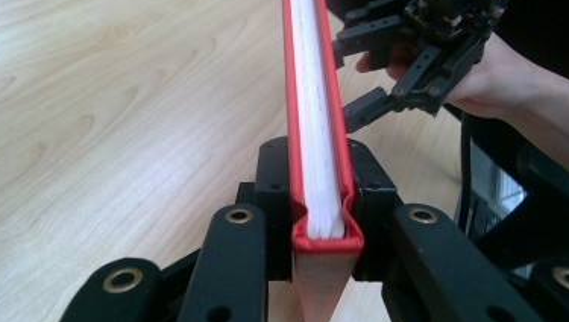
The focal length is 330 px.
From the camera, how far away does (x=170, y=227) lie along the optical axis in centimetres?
25.7

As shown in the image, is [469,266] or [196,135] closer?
[469,266]

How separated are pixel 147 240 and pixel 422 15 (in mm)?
264

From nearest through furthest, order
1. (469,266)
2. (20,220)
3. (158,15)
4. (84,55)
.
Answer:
(469,266) < (20,220) < (84,55) < (158,15)

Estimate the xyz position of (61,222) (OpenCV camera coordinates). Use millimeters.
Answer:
(-156, 43, 226)

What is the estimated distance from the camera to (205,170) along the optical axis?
0.293 meters

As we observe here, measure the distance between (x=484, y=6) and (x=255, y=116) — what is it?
21.5 centimetres

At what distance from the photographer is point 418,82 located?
0.741ft

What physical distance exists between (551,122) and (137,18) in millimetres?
413

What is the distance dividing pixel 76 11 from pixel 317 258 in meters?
0.362

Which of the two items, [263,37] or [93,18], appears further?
[263,37]

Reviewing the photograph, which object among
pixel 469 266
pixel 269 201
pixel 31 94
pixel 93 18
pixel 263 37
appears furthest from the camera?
pixel 263 37

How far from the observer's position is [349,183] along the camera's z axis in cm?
7.7

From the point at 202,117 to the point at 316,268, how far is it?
0.263 m

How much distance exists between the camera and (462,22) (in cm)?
22.9

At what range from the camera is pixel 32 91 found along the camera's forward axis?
0.260 meters

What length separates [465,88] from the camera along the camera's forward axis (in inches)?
10.46

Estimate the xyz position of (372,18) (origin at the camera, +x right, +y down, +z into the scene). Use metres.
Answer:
(0.071, -0.115, 0.267)

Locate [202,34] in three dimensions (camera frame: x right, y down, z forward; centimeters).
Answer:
(-9.3, -14.4, 37.2)

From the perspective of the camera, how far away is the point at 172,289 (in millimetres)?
65

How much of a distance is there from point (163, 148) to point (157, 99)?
2.08 inches

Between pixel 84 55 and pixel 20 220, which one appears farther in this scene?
pixel 84 55

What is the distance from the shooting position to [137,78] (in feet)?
1.010
